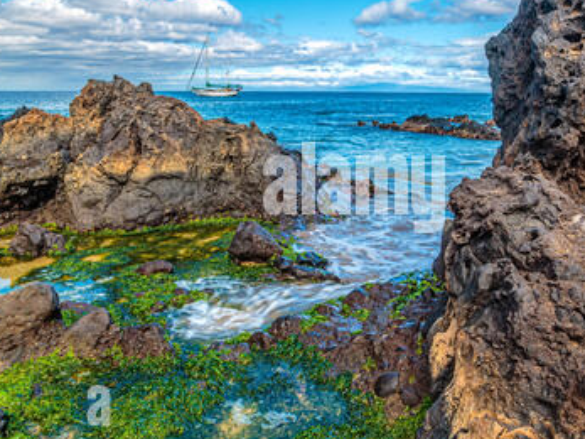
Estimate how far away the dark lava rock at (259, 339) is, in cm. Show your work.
Edges: (248, 338), (275, 343)
Physical size: about 34.8 cm
Size in pixels = sqrt((275 - 248)^2 + (343 - 338)^2) = 27 px
Focal length: about 480 px
Distance from the camera = focal length * physical size / size in pixels = 480 * 34.8 / 27 = 618.7 cm
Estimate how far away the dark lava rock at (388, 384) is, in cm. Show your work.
Edges: (373, 384), (399, 384)
Physical size: about 26.3 cm
Size in pixels = 399 - 373 = 26 px
Distance from the camera = focal length * physical size / size in pixels = 480 * 26.3 / 26 = 485.5 cm
